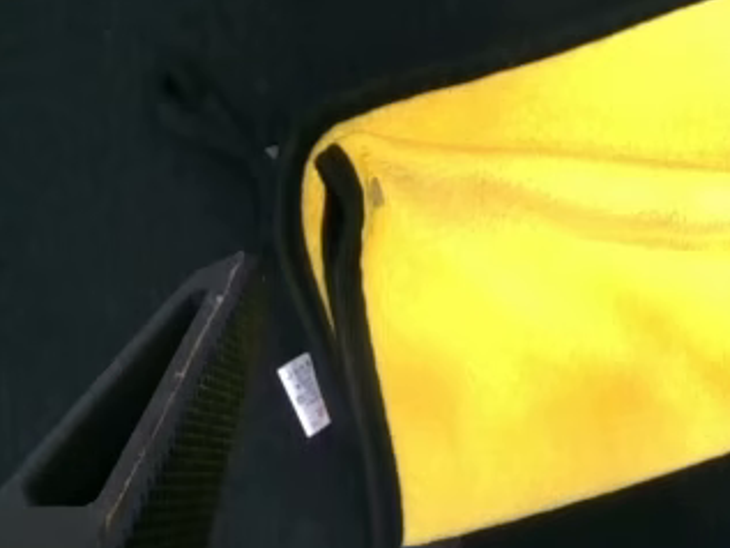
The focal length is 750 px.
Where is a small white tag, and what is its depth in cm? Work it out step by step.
Pixel: (298, 374)
Endpoints: (292, 360), (319, 429)
Span in the image = √((319 − 292)² + (429 − 360)²) = 74 px
True span ≈ 2.4 cm
Distance = focal length × true span ÷ span in the image = 750 × 2.4 ÷ 74 = 24.3 cm
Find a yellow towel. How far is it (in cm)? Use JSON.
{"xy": [599, 210], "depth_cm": 22.5}
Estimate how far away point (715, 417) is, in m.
0.231
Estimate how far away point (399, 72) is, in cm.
24.5
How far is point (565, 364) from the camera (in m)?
0.232
